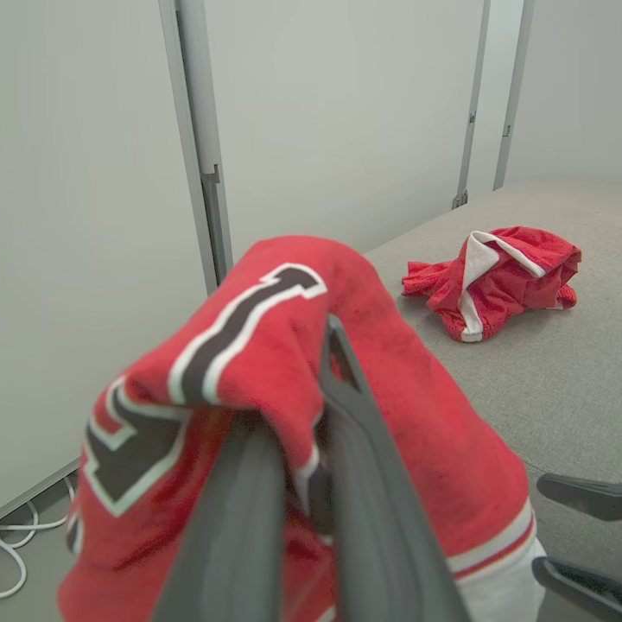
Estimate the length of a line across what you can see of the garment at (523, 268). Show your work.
True span ~ 17.4 cm
Endpoints: (427, 304), (577, 248)
Span in pixels = sqrt((577 - 427)**2 + (304 - 248)**2) = 160 px
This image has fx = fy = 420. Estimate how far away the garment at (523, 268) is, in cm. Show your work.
Distance = focal length * true span / span in pixels = 420 * 17.4 / 160 = 45.7 cm
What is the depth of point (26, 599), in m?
0.60
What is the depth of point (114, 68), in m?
0.59
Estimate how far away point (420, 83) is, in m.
1.18
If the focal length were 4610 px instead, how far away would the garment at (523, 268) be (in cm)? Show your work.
Distance = focal length * true span / span in pixels = 4610 * 17.4 / 160 = 501.3 cm
